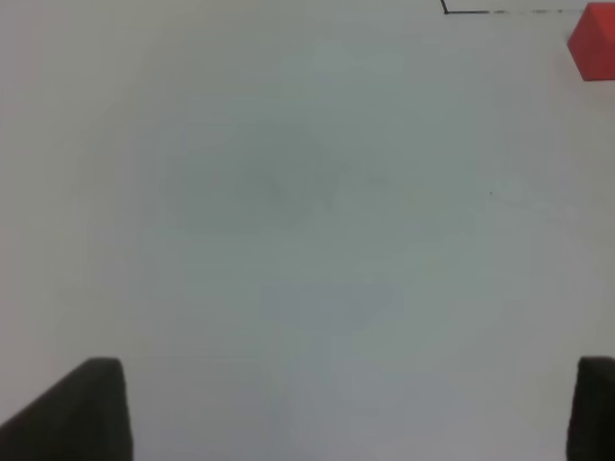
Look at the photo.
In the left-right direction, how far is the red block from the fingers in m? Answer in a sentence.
The horizontal offset in the image from the tool tip to the red block is 0.187m right.

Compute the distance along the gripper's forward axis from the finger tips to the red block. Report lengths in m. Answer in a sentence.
Counting only the direction the gripper points, the red block is ahead of the jaw tips by 0.381m.

